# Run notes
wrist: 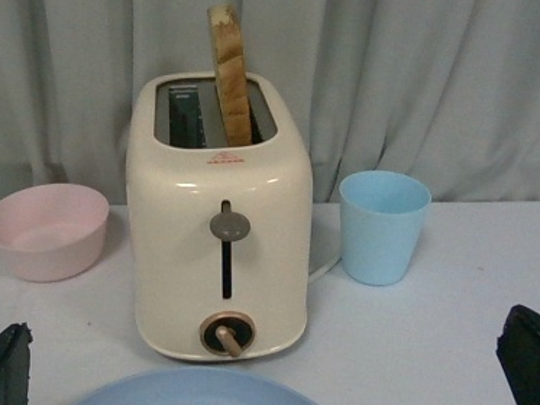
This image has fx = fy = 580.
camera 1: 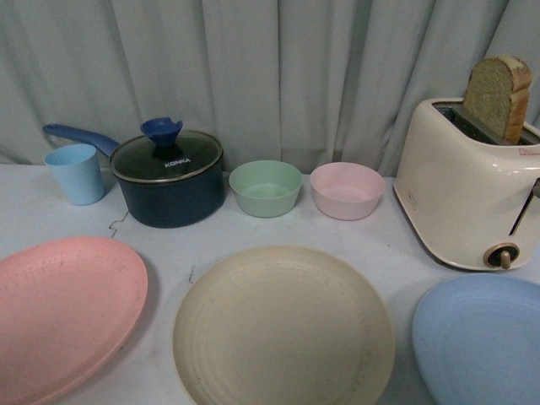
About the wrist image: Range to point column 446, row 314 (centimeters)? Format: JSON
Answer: {"answer_cm": 49.9}
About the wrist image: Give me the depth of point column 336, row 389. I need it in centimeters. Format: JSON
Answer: {"answer_cm": 42.2}
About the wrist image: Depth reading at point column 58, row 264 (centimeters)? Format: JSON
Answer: {"answer_cm": 48.7}
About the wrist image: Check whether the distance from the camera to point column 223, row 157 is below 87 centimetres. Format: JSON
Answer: {"answer": true}
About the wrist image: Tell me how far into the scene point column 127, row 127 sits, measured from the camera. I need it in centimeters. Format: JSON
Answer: {"answer_cm": 55.4}
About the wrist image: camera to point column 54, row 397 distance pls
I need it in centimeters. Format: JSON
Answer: {"answer_cm": 39.7}
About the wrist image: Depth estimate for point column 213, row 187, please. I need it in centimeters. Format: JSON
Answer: {"answer_cm": 35.8}
